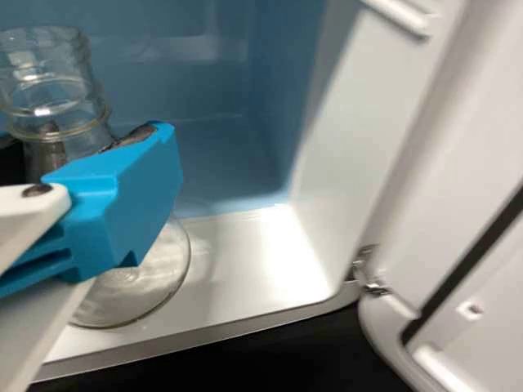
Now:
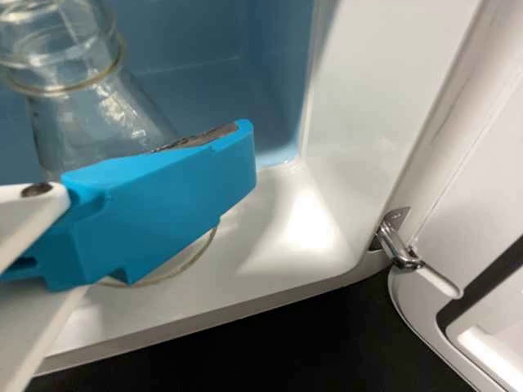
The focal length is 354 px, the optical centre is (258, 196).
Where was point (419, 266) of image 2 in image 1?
[386, 292]
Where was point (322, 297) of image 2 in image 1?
[303, 323]
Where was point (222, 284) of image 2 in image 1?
[220, 304]
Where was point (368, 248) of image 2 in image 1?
[345, 279]
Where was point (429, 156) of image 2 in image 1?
[392, 203]
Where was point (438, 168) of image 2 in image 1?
[399, 213]
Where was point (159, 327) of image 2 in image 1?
[164, 339]
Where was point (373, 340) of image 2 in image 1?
[346, 362]
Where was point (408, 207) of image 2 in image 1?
[376, 244]
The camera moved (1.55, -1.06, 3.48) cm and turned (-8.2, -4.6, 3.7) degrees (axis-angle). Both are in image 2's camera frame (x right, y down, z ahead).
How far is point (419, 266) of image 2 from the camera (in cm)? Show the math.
Same point in image 1: (386, 292)
Lens distortion: small
Corrected for the turn = (386, 292) rotated by (8.2, 4.6, -3.7) degrees = (420, 232)
Parallax in y = 232 − 266 = -34 px
Pixels from centre = 232 − 196 = 36 px
Depth = (focal length × move down − pixels from centre × move ahead) ÷ parallax = (354 × (-1.06) − 36 × 3.48) ÷ (-34) = (-375.24 − 125.28) ÷ (-34) = -500.52 ÷ (-34) = 14.7 cm
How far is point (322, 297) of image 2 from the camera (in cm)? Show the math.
Same point in image 1: (303, 323)
Lens distortion: small
Corrected for the turn = (303, 323) rotated by (8.2, 4.6, -3.7) degrees = (336, 266)
Parallax in y = 266 − 297 = -31 px
Pixels from centre = 266 − 196 = 70 px
Depth = (focal length × move down − pixels from centre × move ahead) ÷ parallax = (354 × (-1.06) − 70 × 3.48) ÷ (-31) = (-375.24 − 243.6) ÷ (-31) = -618.84 ÷ (-31) = 20.0 cm
